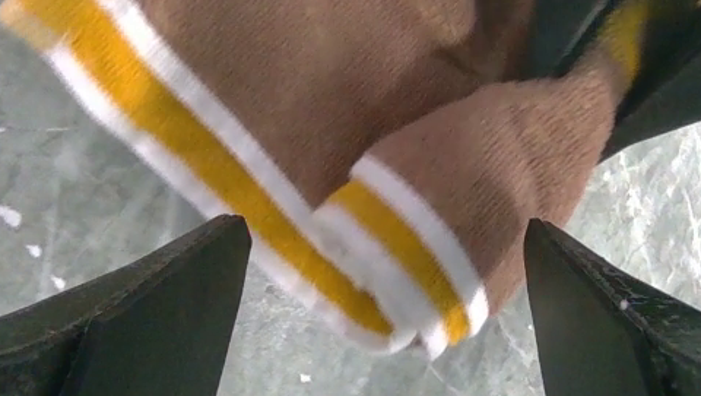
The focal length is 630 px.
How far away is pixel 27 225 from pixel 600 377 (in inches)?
5.68

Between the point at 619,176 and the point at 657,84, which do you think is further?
the point at 619,176

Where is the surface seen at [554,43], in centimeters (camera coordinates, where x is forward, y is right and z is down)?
(15.4, 5.2, -3.9)

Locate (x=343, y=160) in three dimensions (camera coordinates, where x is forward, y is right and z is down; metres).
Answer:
(0.176, -0.001, -0.011)

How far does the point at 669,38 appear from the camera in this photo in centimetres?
15.7

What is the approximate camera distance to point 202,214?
186mm

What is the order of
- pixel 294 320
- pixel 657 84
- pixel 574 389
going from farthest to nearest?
1. pixel 294 320
2. pixel 657 84
3. pixel 574 389

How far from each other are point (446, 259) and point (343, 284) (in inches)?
1.20

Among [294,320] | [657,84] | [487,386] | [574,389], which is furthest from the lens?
[487,386]

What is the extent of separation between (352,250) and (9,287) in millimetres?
90

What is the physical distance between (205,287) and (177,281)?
0.01 meters

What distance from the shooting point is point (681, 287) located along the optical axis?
26.7cm

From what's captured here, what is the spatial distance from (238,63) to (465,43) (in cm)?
6.4

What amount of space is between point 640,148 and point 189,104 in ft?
0.58

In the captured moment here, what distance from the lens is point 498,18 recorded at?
0.587 ft

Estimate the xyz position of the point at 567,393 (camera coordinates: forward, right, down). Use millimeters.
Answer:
(112, 39, 35)

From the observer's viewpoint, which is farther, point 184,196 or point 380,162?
point 184,196

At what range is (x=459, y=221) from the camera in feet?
0.49

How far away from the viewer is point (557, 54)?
155 mm

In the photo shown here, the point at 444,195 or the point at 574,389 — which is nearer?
the point at 574,389

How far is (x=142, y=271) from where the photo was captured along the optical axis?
11.1cm

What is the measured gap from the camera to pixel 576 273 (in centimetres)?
10.6

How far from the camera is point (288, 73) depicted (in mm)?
168
